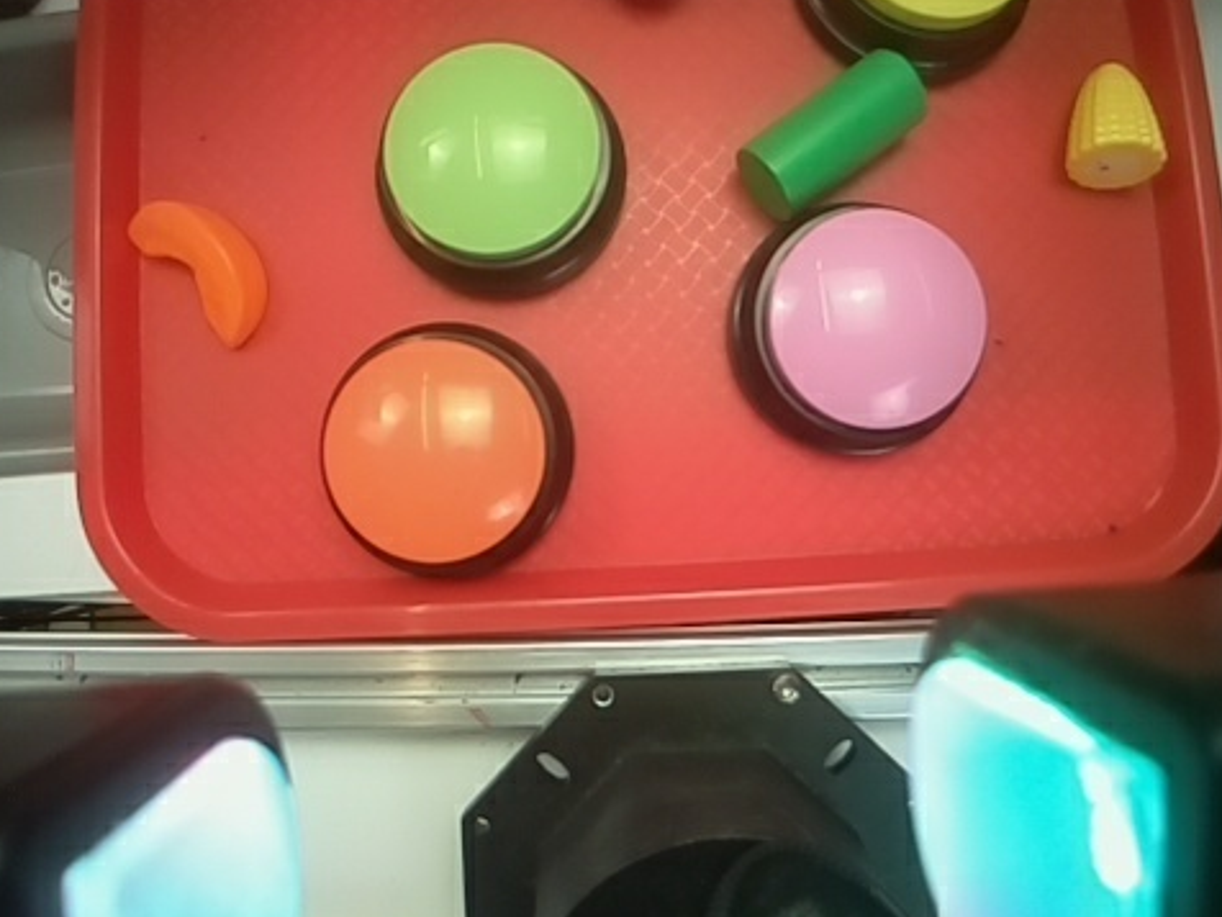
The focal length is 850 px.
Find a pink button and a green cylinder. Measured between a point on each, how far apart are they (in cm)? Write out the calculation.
Pink button: pixel (871, 324), depth ≈ 27.4 cm
Green cylinder: pixel (838, 134), depth ≈ 28.0 cm
Gap in the image plane ≈ 6.5 cm
Depth gap = 28.0 - 27.4 = 0.6 cm
Straight-line distance = √(gap in the image plane² + depth gap²) = √(6.5² + 0.6²) = 6.5 cm
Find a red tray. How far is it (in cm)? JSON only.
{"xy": [1174, 312], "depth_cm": 30.2}
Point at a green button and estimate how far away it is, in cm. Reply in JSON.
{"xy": [499, 157], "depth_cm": 27.5}
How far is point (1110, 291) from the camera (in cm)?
30.3
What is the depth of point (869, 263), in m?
0.273
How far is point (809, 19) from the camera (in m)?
0.301
